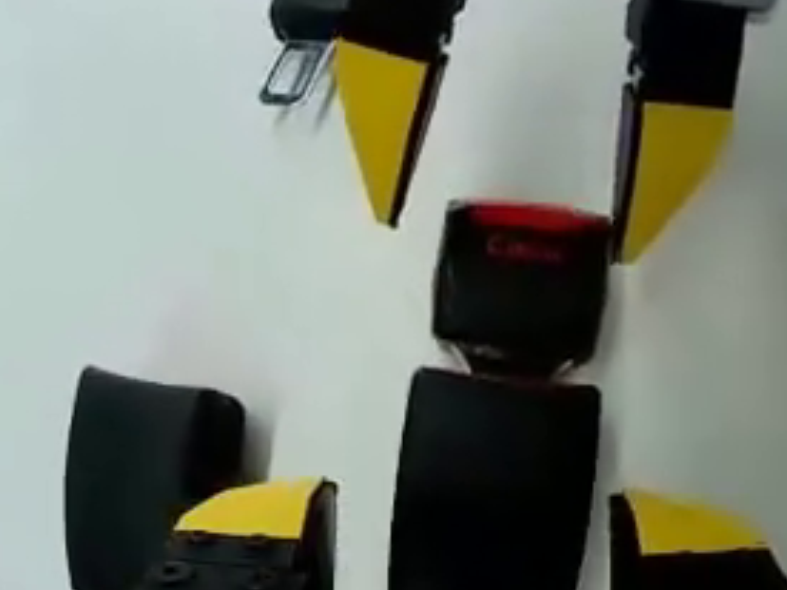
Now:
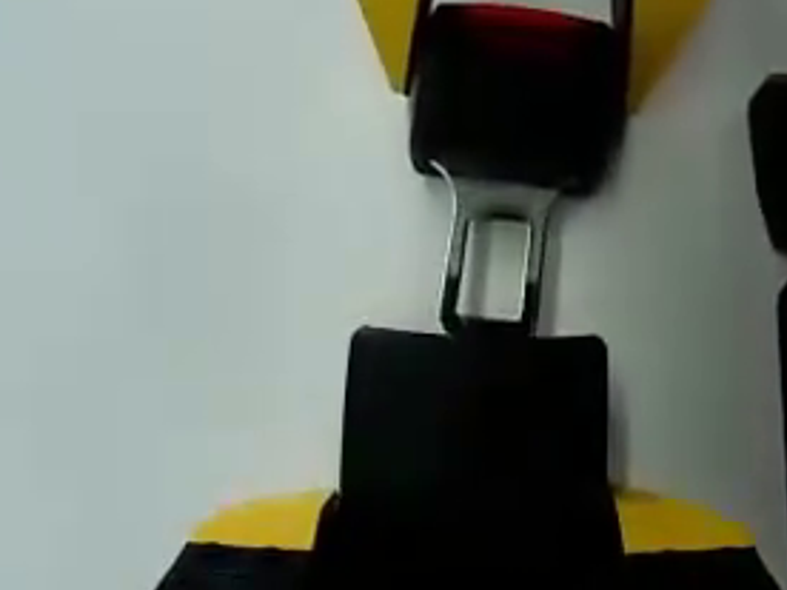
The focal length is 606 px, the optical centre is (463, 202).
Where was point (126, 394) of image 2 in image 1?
out of view
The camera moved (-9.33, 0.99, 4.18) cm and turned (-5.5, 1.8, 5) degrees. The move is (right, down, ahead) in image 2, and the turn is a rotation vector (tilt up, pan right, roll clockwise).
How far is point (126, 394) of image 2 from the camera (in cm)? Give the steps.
Same point in image 1: out of view, so can't triangulate
Depth by eye ≈ 14.2 cm
